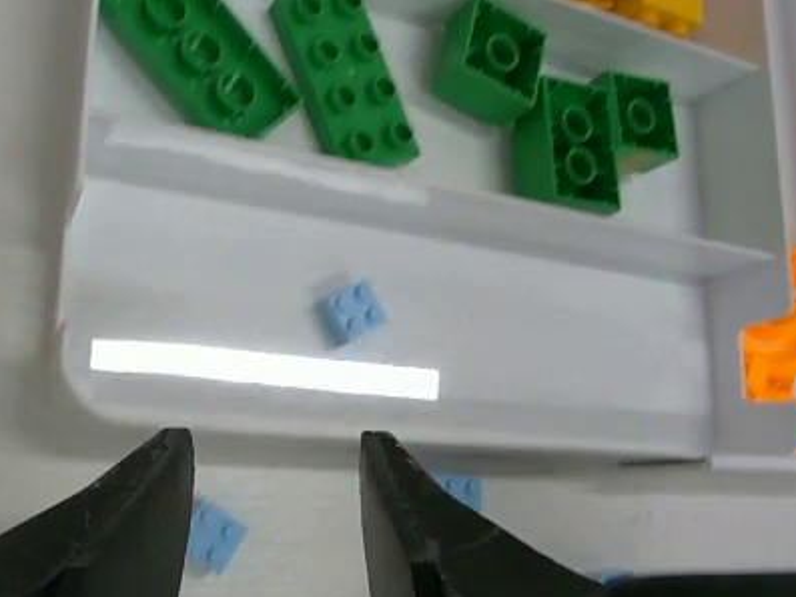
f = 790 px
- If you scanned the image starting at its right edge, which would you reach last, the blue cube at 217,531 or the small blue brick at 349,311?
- the blue cube
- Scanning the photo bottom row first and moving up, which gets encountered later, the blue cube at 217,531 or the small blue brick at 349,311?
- the small blue brick
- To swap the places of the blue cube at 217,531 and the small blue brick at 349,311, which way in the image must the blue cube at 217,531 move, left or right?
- right
